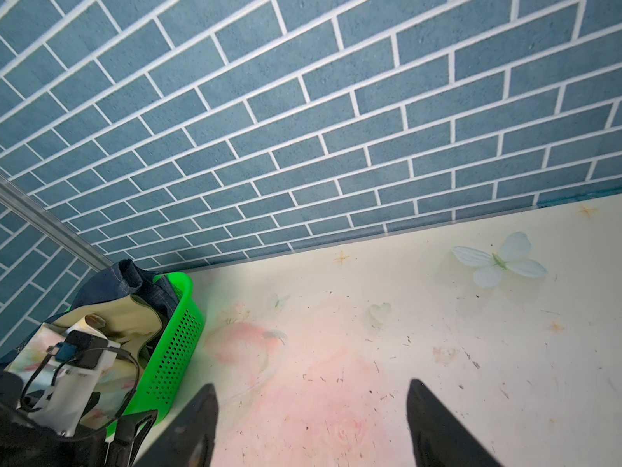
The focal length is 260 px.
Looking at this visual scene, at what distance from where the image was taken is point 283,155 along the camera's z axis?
0.457 meters

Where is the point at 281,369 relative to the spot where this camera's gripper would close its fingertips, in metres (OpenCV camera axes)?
(-0.045, 0.149, 0.320)

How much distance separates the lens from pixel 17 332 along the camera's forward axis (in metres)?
0.572

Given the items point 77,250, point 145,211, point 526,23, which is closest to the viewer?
point 526,23

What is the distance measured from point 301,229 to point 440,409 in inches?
19.83

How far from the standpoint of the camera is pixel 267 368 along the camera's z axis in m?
0.421

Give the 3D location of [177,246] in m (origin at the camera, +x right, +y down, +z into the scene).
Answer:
(-0.345, 0.034, 0.673)

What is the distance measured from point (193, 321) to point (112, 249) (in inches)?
16.08

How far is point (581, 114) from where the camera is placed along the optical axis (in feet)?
1.188

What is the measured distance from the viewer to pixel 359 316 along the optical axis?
0.424 metres

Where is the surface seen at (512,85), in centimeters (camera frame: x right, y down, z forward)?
(25.9, -17.8, 34.9)

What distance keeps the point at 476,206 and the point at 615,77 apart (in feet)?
0.697

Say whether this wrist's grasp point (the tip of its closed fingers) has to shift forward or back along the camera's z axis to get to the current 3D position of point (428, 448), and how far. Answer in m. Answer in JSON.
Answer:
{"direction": "back", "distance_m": 0.018}

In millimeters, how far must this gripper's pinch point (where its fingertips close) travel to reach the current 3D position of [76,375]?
297

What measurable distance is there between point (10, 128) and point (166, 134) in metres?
0.310

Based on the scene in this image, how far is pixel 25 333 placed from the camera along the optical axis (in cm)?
58.5

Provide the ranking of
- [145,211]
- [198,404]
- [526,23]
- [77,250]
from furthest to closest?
[77,250]
[145,211]
[526,23]
[198,404]

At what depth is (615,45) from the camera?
312 mm

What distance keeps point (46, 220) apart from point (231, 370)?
23.73 inches

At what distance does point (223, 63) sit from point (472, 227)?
0.459m

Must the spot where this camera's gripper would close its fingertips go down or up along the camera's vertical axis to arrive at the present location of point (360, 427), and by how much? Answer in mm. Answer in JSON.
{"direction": "down", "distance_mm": 172}

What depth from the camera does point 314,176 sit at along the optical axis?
47.8cm

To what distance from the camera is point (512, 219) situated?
1.439 feet

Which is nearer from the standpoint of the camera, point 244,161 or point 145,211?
point 244,161

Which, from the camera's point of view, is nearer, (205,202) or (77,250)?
(205,202)

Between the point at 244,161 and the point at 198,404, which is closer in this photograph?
the point at 198,404

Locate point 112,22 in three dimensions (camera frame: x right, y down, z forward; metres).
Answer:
(-0.263, -0.261, 0.356)
